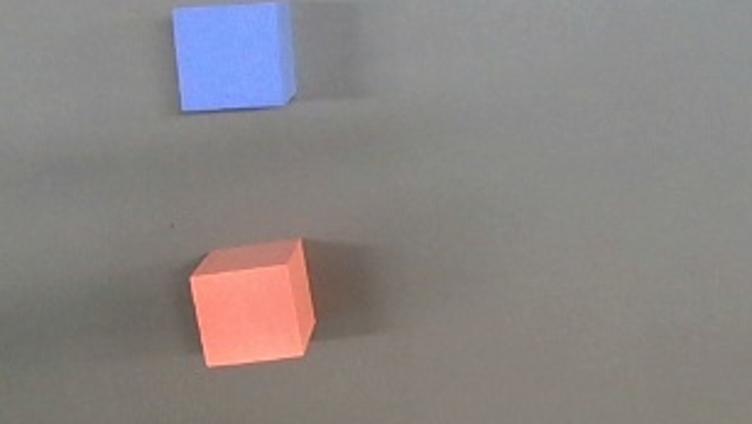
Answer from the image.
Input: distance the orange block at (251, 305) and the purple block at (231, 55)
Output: That's roughly 15.2 cm.
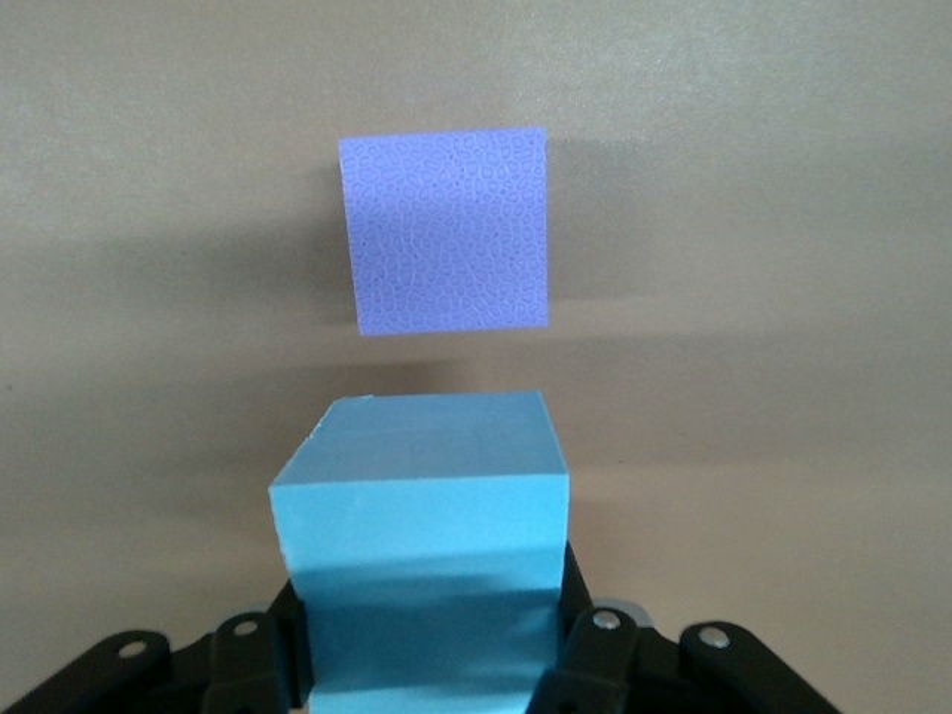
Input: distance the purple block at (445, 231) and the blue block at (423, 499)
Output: That's roughly 8.4 cm.
